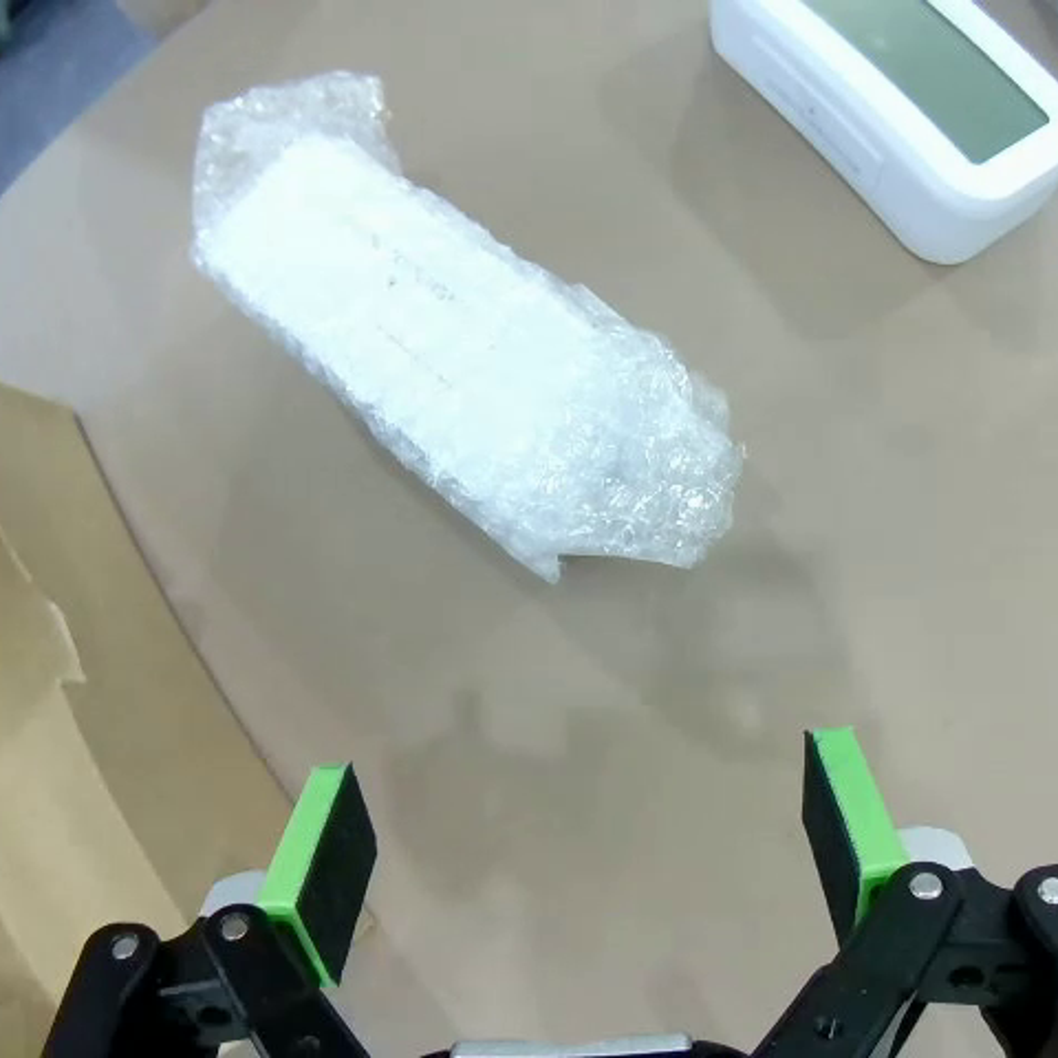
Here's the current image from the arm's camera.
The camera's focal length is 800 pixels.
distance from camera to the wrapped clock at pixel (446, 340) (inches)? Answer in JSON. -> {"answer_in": 7.2}
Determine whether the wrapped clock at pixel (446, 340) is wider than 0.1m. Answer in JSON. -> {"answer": false}
